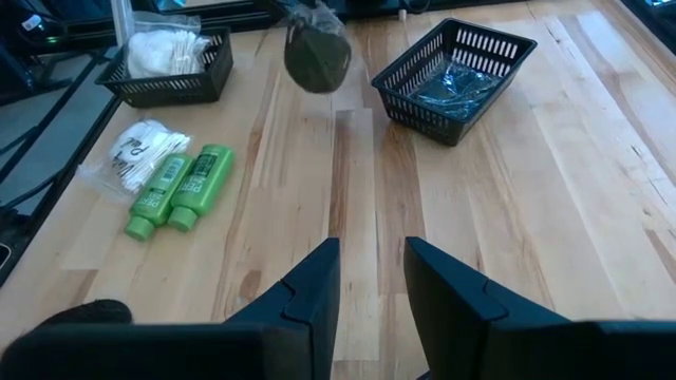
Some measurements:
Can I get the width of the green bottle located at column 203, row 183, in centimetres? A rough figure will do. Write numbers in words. Four centimetres
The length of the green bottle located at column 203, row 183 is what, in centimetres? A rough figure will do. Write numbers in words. Ten centimetres
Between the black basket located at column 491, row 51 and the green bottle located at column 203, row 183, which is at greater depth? The black basket
